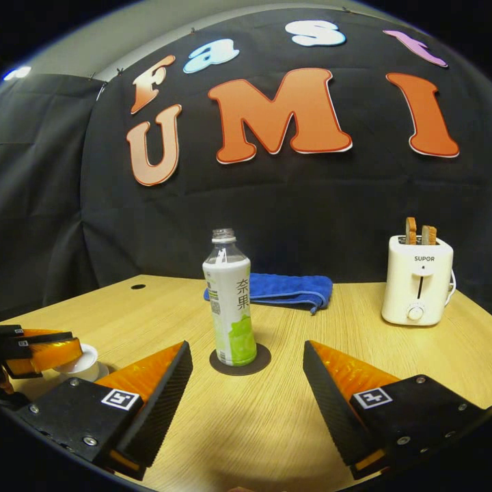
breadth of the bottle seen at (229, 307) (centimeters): 4.7
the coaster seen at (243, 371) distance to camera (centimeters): 25.2
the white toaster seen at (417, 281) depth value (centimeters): 25.8
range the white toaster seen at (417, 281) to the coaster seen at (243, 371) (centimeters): 29.6
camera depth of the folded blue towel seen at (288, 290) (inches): 17.8
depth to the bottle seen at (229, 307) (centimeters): 24.1
